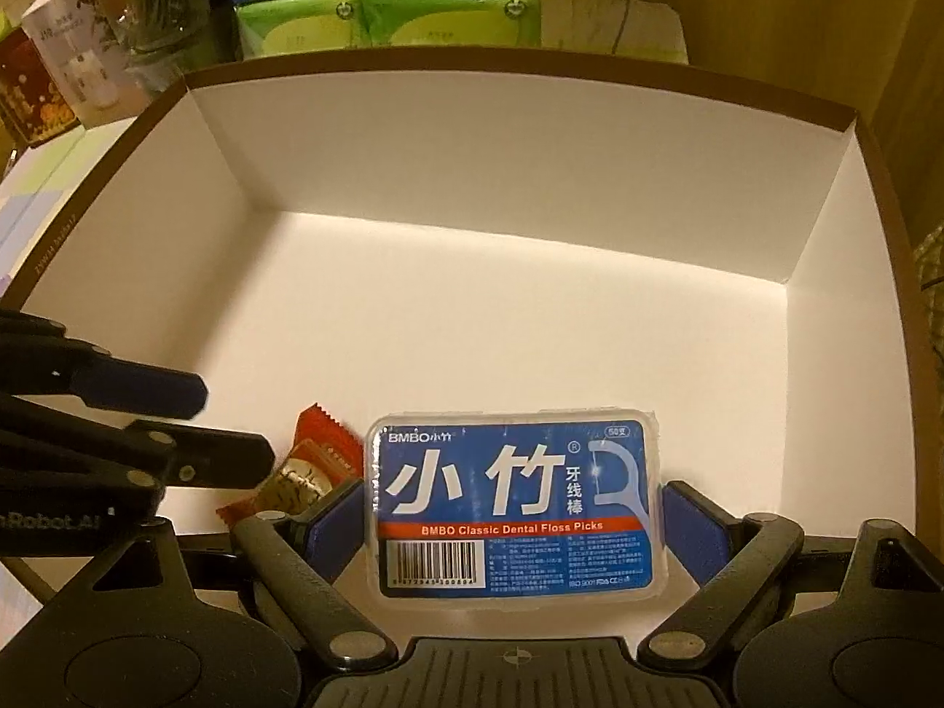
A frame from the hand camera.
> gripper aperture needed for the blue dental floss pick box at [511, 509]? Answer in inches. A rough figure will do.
2 inches
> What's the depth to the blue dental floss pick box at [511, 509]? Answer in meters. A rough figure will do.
0.13 meters
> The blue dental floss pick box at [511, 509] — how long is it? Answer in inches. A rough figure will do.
3 inches
